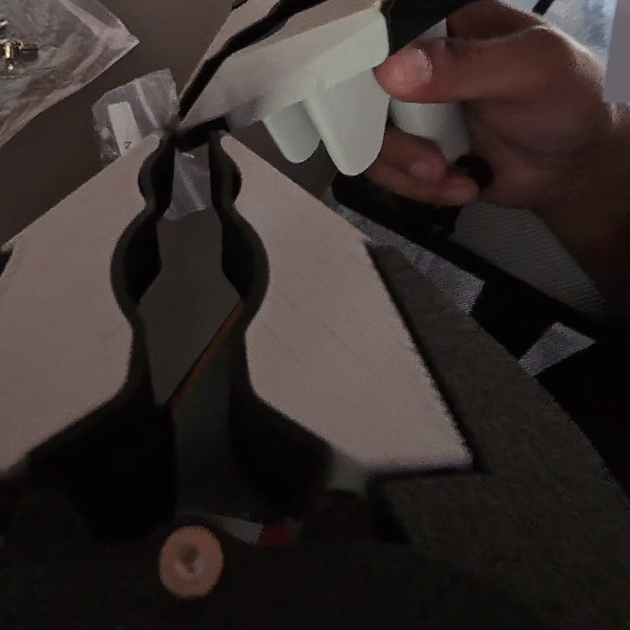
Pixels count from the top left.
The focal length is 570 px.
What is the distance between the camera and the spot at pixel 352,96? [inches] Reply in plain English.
Estimated at 6.8 in.
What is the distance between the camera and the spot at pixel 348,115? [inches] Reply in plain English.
Estimated at 6.9 in.
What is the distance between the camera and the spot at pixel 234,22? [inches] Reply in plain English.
Estimated at 6.5 in.
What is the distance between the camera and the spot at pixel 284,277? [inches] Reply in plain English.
Estimated at 3.6 in.
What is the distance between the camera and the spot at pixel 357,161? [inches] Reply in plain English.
Estimated at 7.4 in.
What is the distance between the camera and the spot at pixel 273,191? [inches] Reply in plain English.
Estimated at 4.2 in.
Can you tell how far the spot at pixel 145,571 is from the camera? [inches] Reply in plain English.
Estimated at 2.2 in.
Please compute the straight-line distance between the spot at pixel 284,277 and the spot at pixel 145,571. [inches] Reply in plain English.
Estimated: 1.8 in.
